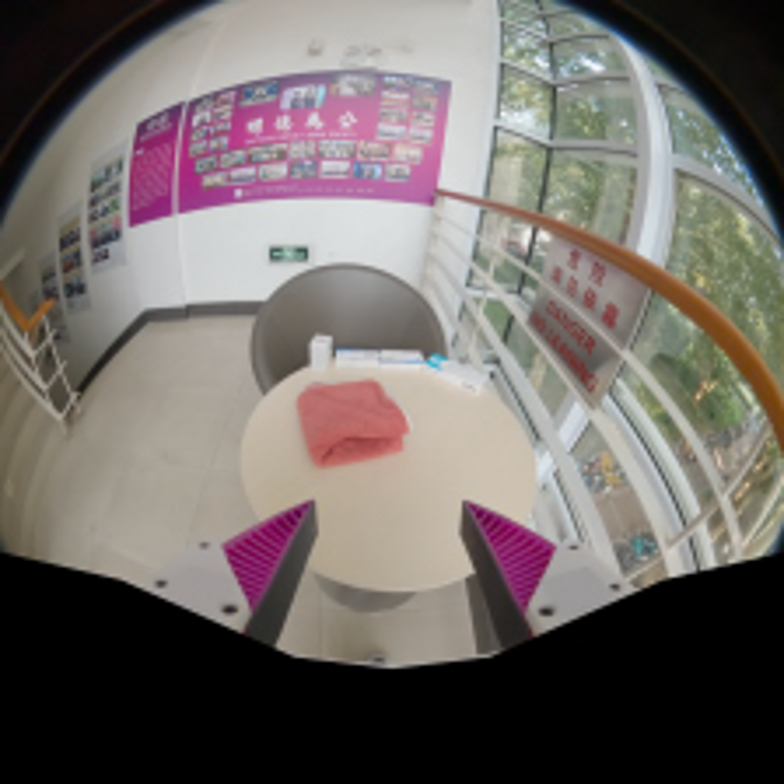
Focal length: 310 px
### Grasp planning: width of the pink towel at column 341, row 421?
17.5 centimeters

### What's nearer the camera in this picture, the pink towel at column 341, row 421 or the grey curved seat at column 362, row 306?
The pink towel

